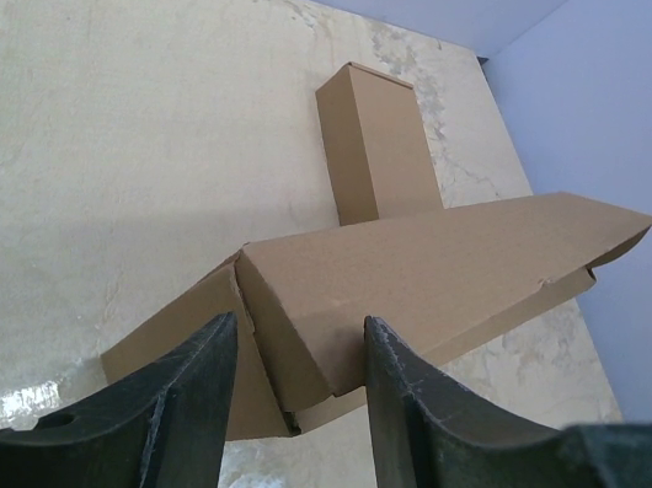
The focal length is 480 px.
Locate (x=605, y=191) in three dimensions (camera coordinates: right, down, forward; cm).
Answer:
(39.8, -7.5, 67.8)

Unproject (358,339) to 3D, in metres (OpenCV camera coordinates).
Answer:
(0.010, 0.030, 0.149)

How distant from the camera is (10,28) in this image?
32.9cm

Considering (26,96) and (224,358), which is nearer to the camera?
(224,358)

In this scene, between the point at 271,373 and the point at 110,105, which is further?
the point at 110,105

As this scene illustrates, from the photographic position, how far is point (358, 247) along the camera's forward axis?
0.618ft

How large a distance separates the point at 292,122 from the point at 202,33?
11.2 centimetres

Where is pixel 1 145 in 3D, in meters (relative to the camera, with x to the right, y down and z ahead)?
(-0.205, -0.062, 0.300)

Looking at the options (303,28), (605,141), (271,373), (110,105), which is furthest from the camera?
(605,141)

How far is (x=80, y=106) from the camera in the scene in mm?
340

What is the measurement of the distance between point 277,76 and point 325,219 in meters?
0.152

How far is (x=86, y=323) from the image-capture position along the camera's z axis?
29.3 centimetres

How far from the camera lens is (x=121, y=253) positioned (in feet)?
1.052

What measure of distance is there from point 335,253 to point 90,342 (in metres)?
0.193

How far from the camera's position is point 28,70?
0.327 meters

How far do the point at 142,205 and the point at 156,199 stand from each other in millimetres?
12

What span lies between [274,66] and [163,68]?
0.120 m

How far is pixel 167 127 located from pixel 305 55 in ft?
0.651

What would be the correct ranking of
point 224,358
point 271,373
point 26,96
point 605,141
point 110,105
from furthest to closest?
1. point 605,141
2. point 110,105
3. point 26,96
4. point 271,373
5. point 224,358

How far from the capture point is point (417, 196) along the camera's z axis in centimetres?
45.2

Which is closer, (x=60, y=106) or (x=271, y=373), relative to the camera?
(x=271, y=373)

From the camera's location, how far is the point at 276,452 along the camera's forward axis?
335mm

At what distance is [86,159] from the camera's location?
12.97 inches
